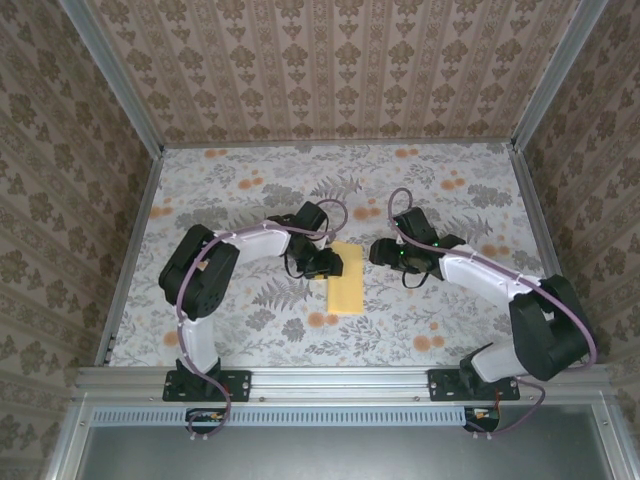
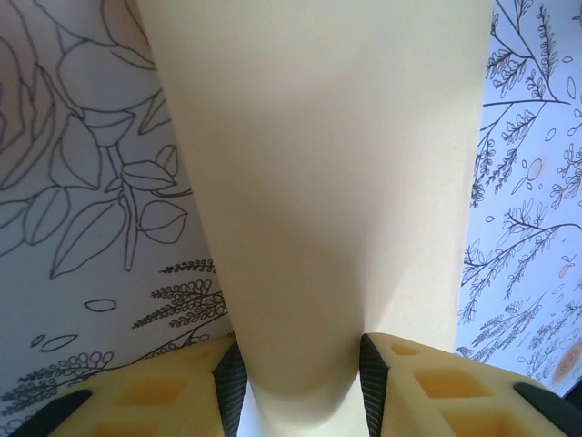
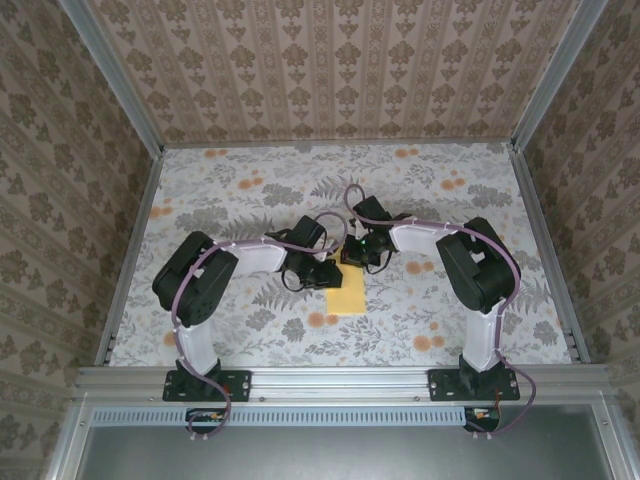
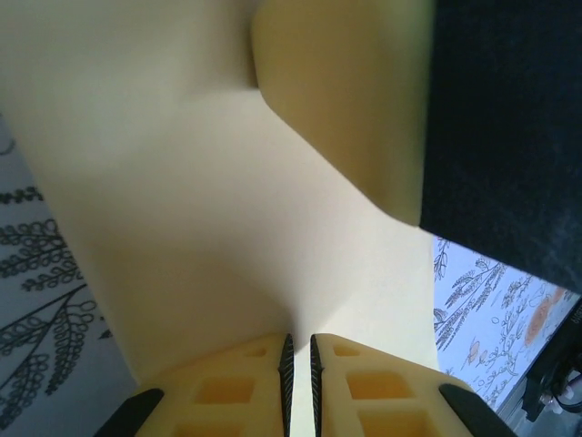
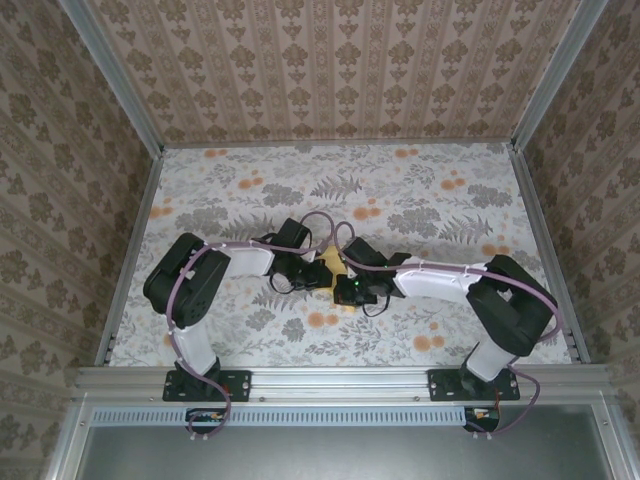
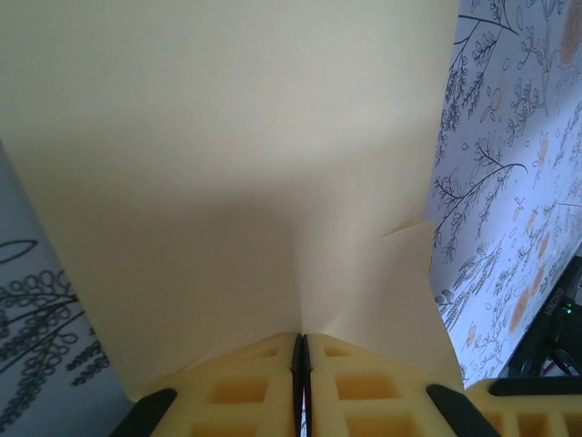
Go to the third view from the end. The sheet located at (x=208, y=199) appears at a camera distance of 6.8 cm.
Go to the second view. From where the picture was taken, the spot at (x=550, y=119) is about 13.0 cm away.
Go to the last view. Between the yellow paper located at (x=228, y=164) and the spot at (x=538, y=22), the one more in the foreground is the yellow paper located at (x=228, y=164).
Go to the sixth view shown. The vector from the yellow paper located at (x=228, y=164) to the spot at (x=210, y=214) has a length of 1.0 cm.
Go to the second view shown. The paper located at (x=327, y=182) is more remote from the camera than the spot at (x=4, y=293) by 2.0 cm.
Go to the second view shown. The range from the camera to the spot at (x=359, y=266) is 9.5 cm.
